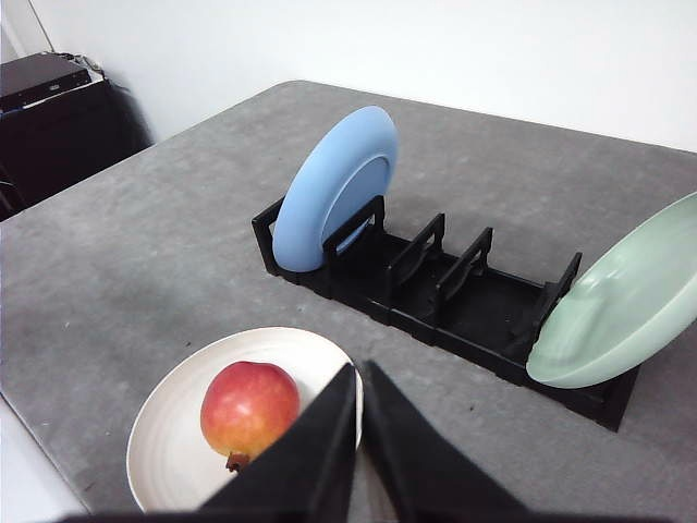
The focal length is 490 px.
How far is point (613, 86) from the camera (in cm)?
71.0
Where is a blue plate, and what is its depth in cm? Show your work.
Pixel: (346, 169)
Edges: (274, 255), (392, 122)
Apparent span = sqrt((392 - 274)^2 + (255 - 122)^2) = 178 px
Actual span ≈ 18.3 cm
Distance from the camera = focal length * actual span / apparent span = 490 * 18.3 / 178 = 50.4 cm
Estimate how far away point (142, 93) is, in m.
1.636
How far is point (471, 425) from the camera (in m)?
0.416
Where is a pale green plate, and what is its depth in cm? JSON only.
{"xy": [633, 302], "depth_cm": 43.5}
